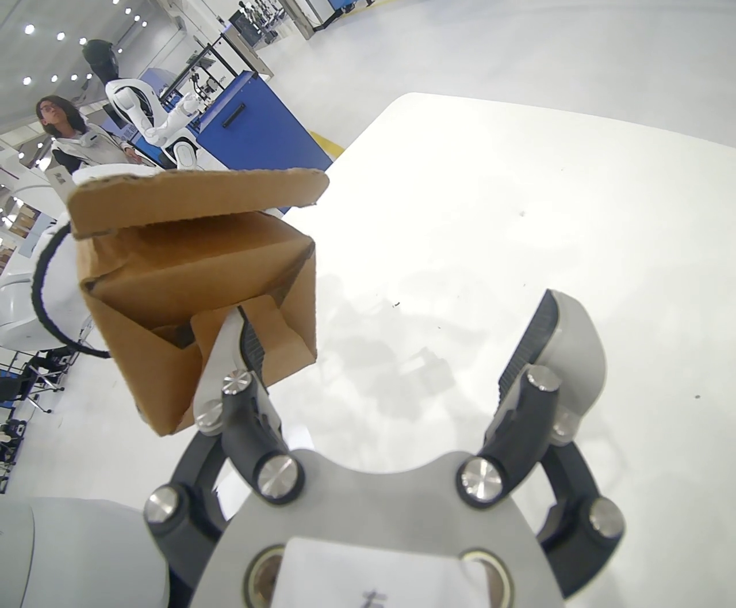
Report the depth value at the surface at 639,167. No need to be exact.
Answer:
0.31 m.
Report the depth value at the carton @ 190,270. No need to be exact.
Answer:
0.10 m.
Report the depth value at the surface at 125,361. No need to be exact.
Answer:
0.10 m.
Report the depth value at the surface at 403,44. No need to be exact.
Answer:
2.68 m.
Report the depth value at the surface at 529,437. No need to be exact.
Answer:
0.06 m.
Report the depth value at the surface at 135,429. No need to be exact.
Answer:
2.10 m.
